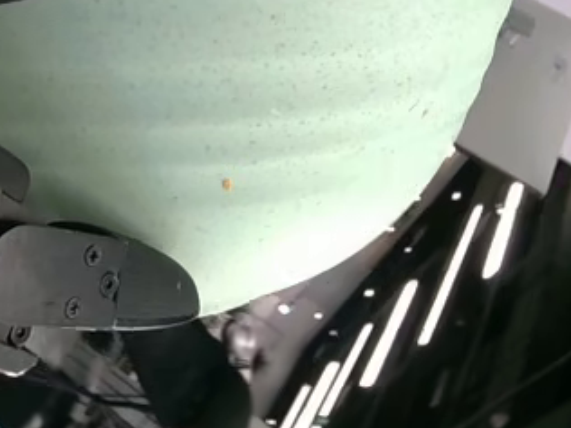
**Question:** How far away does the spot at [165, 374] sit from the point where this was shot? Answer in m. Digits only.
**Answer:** 2.023

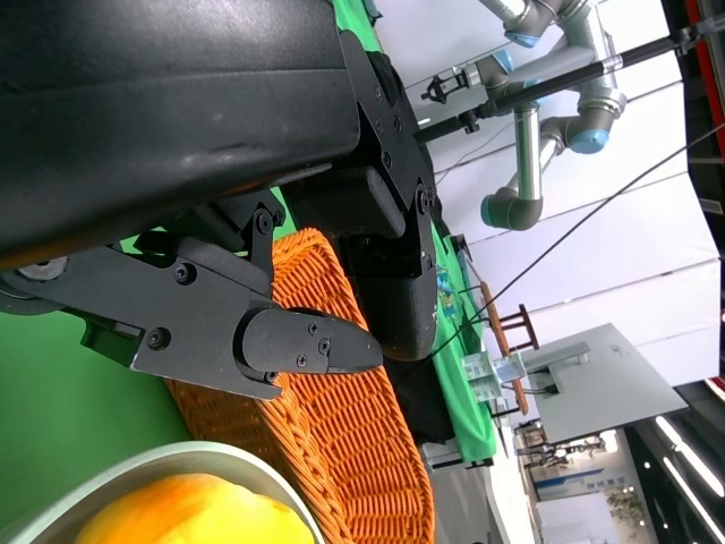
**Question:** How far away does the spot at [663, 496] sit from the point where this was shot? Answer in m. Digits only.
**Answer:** 4.465

